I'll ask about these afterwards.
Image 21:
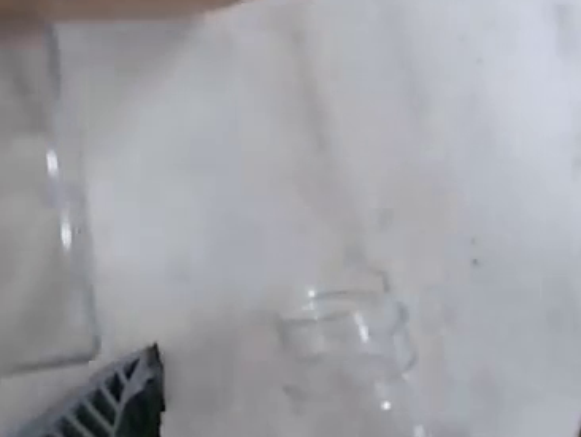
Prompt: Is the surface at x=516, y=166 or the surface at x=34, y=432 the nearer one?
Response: The surface at x=34, y=432

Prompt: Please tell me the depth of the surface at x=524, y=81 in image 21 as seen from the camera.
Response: 14.1 cm

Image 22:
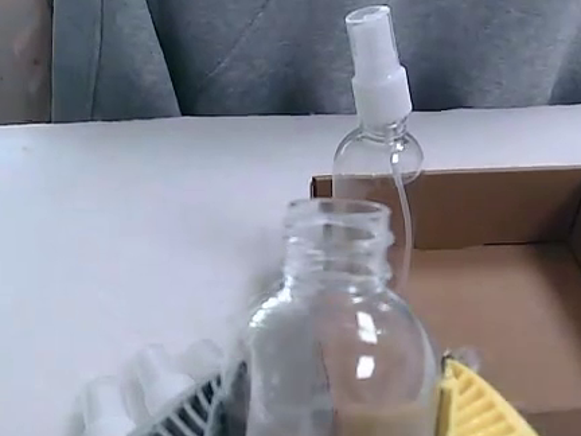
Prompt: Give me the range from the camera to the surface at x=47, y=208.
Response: 47.5 cm

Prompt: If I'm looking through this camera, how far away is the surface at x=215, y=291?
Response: 39.1 cm

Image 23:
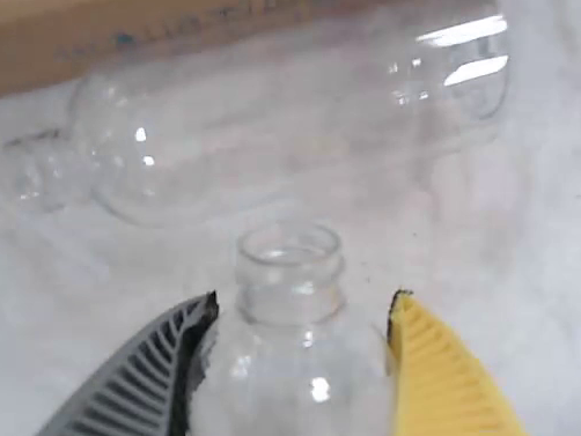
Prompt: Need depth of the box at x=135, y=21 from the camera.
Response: 11.6 cm

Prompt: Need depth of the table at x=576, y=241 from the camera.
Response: 16.6 cm

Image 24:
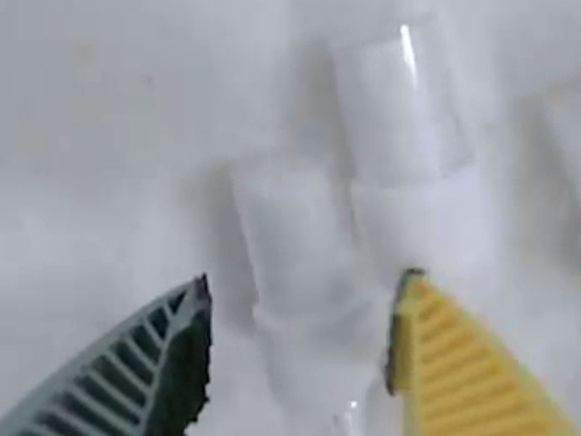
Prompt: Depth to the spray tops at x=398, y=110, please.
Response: 13.6 cm

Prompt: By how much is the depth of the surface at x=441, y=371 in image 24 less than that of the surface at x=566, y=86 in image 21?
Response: 2.9 cm

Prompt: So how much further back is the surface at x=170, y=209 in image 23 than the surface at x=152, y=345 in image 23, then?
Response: 5.0 cm

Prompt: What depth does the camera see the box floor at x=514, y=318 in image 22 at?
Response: 38.4 cm

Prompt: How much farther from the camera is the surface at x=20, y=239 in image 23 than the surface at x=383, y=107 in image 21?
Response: 2.0 cm

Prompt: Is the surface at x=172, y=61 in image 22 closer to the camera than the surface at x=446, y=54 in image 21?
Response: No

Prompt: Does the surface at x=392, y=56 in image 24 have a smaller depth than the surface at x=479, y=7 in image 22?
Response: Yes

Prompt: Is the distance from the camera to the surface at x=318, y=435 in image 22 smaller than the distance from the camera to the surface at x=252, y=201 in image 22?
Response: Yes

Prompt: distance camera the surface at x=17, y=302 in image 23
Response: 15.3 cm

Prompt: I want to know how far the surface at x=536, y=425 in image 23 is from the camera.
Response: 16.6 cm

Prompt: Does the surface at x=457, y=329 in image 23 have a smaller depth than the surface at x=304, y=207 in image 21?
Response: No

